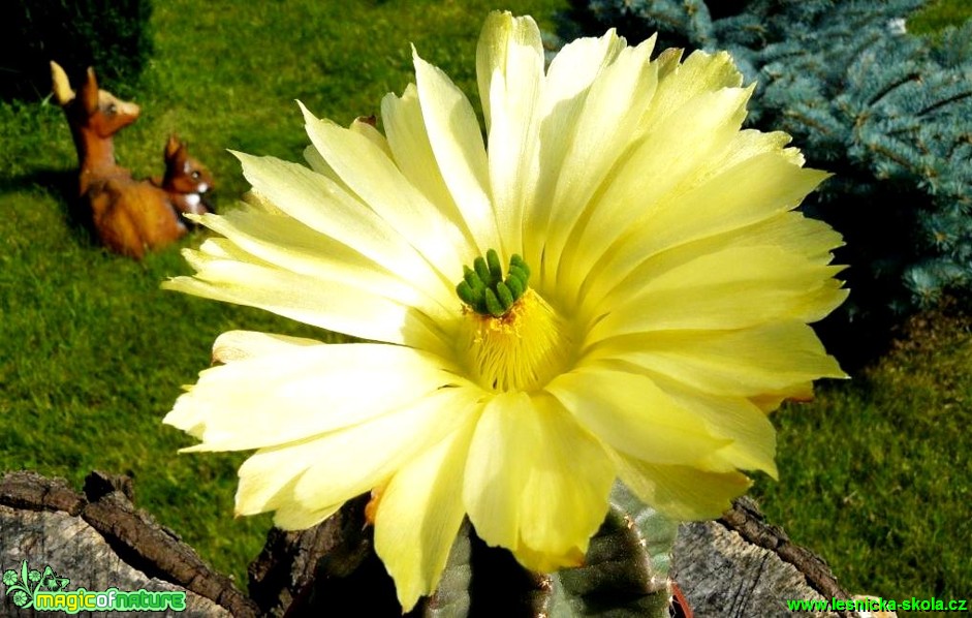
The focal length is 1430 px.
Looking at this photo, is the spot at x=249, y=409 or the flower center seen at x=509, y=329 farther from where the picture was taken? My answer is the flower center seen at x=509, y=329.
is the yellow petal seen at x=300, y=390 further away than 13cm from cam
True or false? true
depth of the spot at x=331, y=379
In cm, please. Somewhere near 19.5cm.
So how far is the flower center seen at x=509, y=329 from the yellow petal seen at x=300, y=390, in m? Somewhere around 0.037m.
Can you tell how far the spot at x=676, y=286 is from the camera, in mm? Approximately 192mm.
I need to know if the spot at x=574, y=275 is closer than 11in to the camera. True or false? true
